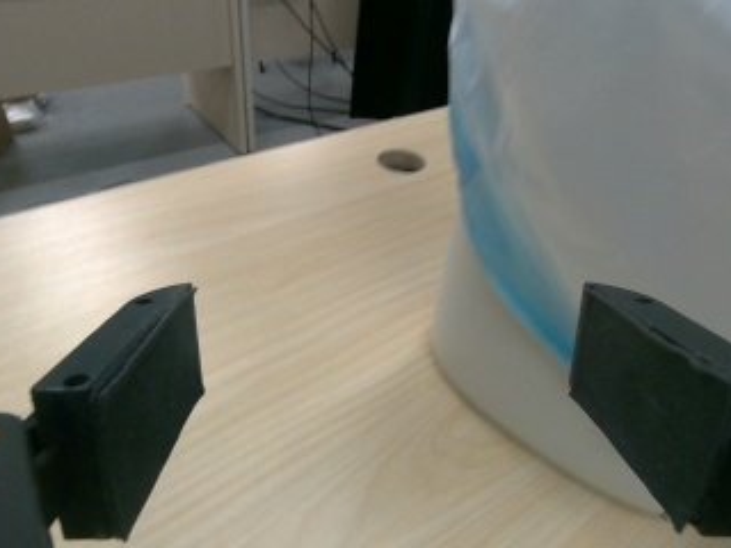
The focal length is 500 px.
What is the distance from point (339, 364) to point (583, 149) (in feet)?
0.62

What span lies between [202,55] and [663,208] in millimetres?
1617

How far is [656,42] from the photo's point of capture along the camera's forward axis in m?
0.14

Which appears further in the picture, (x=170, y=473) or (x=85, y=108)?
(x=85, y=108)

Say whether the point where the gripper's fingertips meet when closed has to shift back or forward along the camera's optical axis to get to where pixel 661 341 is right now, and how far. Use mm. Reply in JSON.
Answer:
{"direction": "back", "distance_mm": 41}

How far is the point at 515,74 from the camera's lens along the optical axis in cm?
16.1

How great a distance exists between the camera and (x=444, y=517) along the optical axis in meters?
0.24

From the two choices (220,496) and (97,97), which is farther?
(97,97)

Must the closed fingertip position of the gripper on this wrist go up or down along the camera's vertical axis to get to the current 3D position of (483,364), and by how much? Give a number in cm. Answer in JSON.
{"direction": "down", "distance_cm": 4.0}

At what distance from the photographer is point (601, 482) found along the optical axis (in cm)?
24.7

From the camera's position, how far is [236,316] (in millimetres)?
320

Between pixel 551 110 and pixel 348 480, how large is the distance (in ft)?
0.62

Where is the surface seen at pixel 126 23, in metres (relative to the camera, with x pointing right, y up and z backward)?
(-0.662, 0.694, -1.342)

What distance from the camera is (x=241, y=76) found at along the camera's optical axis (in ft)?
5.28

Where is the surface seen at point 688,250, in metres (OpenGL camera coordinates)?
(0.100, 0.007, -0.156)

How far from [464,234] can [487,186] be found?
0.06m

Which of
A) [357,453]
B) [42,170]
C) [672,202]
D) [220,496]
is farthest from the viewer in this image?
[42,170]

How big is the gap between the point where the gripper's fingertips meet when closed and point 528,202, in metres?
0.09

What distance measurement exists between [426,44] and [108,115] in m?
1.31

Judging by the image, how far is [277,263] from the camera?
0.36 meters

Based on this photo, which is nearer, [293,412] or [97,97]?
[293,412]

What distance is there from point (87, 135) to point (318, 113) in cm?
88.3

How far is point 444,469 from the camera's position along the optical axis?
10.07 inches

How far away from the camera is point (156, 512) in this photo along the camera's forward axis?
0.735ft

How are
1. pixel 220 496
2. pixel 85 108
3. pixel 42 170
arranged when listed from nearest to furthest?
1. pixel 220 496
2. pixel 42 170
3. pixel 85 108

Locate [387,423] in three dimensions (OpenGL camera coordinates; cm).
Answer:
(1.2, -8.2, -27.3)

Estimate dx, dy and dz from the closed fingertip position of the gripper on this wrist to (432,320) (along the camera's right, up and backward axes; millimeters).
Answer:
(39, -24, -221)
